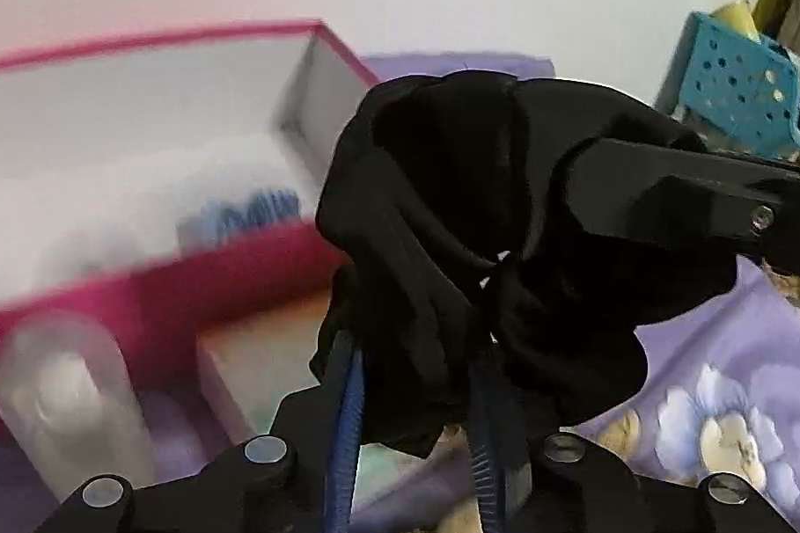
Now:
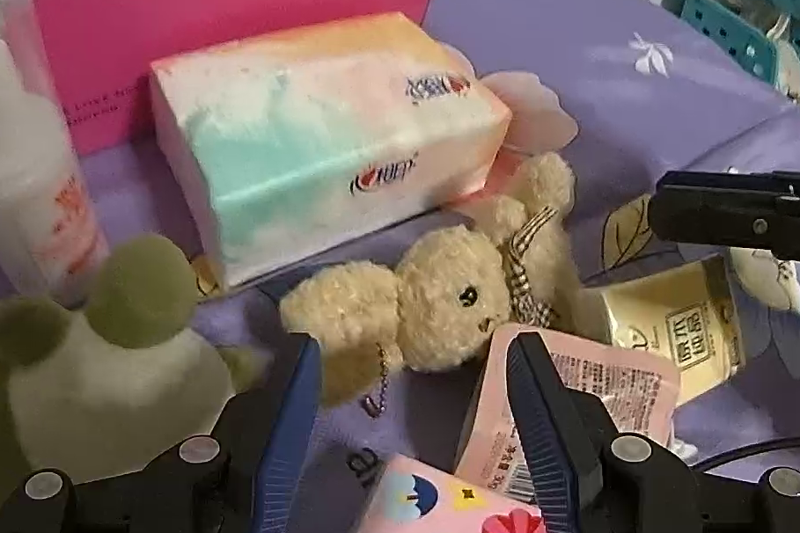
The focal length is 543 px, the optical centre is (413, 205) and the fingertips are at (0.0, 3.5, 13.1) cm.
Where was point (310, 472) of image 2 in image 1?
out of view
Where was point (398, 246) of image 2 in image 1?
[436, 501]
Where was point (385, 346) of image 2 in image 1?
out of view
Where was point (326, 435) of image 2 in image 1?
out of view
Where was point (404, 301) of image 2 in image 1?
out of view
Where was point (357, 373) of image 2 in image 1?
out of view
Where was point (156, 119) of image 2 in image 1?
[200, 372]
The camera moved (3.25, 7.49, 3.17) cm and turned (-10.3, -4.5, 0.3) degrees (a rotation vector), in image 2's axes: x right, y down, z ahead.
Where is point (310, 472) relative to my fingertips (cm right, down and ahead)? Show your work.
In image 1: out of view, so can't triangulate
Depth by eye ≈ 16.0 cm
Right of the camera ≈ -3.4 cm
Down from the camera ≈ 8.7 cm
From the fingertips = (right, down, depth) - fingertips = (-3.4, 8.7, 16.0) - (0.0, 3.5, 13.1) = (-3.4, 5.2, 2.9) cm
Between the fingers? no
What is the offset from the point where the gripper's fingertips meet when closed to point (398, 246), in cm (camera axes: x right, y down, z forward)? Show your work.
In image 1: (436, 501)
Lens distortion: too large to triangulate
Depth by eye ≈ 21.2 cm
Right of the camera = (x - centre x) × depth / focal length = (398 - 413) × 21.2 / 543 = -0.6 cm
Down from the camera = (y - centre y) × depth / focal length = (246 - 205) × 21.2 / 543 = 1.6 cm
From the fingertips = (right, down, depth) - fingertips = (-0.6, 1.6, 21.2) - (0.0, 3.5, 13.1) = (-0.6, -1.9, 8.1) cm
Between the fingers? no
